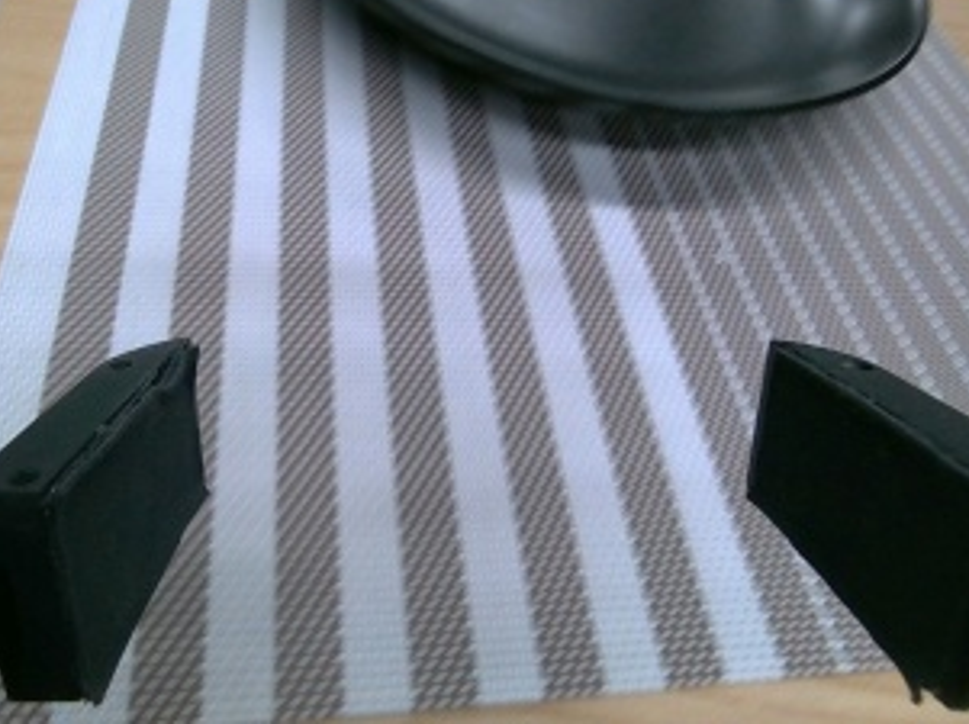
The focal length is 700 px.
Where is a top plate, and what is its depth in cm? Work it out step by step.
Location: (674, 30)
Opposite edges: (404, 32), (925, 32)
Span in the image = 925 − 404 = 521 px
Actual span ≈ 15.6 cm
Depth = focal length × actual span / span in the image = 700 × 15.6 / 521 = 21.0 cm
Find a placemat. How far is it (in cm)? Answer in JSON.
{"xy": [484, 281], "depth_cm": 16.5}
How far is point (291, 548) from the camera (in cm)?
12.6
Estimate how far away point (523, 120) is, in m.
0.198
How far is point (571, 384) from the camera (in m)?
0.153
